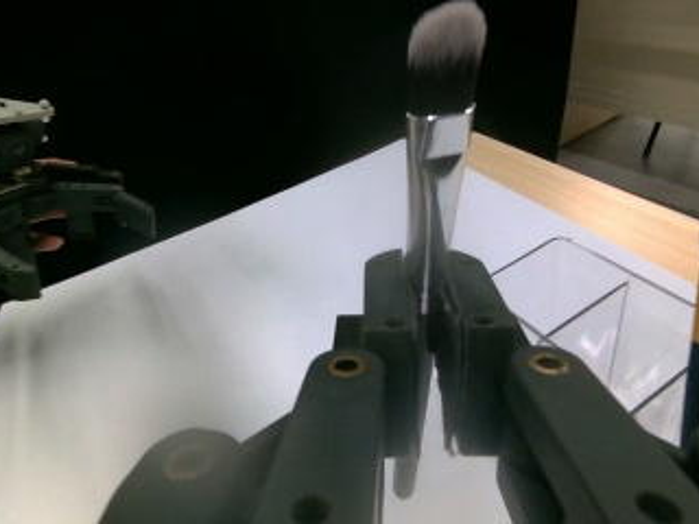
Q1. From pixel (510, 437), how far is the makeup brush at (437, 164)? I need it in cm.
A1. Approximately 4.6 centimeters

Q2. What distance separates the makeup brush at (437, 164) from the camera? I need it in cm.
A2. Approximately 8.0 centimeters

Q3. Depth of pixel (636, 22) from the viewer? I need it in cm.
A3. Approximately 128.2 centimeters

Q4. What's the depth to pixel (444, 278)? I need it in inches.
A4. Approximately 3.6 inches

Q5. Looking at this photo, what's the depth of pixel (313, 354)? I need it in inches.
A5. Approximately 14.1 inches

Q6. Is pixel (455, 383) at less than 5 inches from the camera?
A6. Yes

